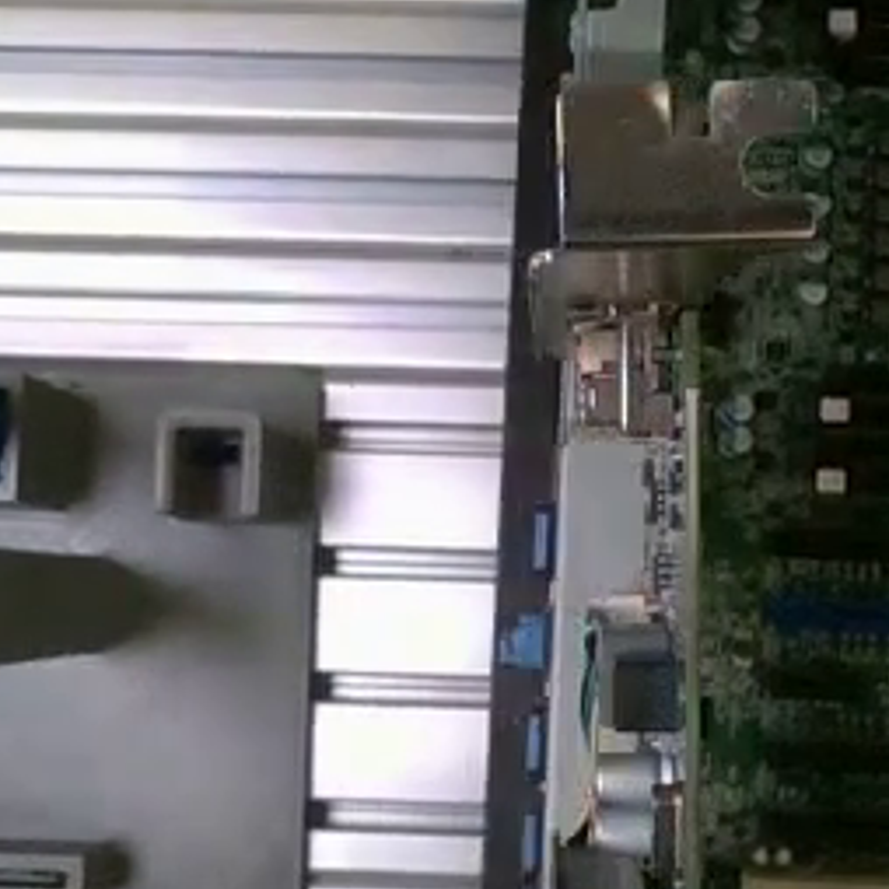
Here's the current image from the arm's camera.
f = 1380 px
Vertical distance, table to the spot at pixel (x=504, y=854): 1.6 cm
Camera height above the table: 43.4 cm
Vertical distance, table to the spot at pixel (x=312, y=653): 0.0 cm
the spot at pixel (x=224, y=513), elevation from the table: 2.1 cm
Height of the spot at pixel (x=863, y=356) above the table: 2.3 cm
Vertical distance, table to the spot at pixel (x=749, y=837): 2.2 cm
